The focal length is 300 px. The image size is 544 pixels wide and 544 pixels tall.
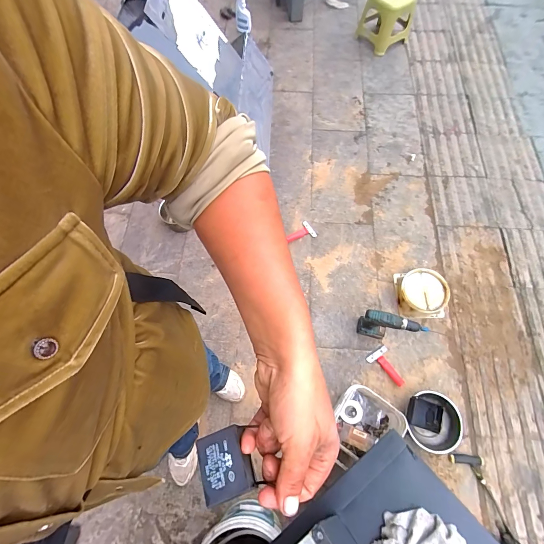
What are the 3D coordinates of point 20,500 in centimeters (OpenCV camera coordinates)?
(-15.2, 13.8, 18.0)

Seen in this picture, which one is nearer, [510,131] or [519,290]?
[519,290]

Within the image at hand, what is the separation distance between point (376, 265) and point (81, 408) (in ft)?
4.410

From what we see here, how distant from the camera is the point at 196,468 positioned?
3.467 feet

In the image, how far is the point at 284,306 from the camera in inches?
9.25

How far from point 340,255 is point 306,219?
0.792 feet

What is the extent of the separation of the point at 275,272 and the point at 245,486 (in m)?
0.165

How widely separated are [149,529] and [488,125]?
8.978ft

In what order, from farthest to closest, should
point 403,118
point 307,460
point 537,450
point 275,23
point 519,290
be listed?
point 275,23 > point 403,118 > point 519,290 > point 537,450 > point 307,460

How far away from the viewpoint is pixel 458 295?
1361 millimetres

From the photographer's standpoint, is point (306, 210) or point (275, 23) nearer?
point (306, 210)

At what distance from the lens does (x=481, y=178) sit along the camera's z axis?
65.27 inches

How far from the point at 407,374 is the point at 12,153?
1366 millimetres

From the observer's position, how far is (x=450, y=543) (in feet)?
2.123

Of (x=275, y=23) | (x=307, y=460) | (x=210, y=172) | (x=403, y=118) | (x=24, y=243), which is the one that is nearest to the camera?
(x=24, y=243)

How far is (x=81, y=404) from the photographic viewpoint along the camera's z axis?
0.181 meters

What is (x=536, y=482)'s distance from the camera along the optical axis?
1114 mm

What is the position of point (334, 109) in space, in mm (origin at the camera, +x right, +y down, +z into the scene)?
(371, -963, 1755)

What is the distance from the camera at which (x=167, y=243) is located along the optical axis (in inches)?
52.97

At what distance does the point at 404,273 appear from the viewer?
4.456 ft

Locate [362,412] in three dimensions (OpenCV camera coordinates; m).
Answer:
(0.320, 0.496, 1.050)

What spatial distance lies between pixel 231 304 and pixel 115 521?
83.5cm

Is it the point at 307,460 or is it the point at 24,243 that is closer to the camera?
the point at 24,243
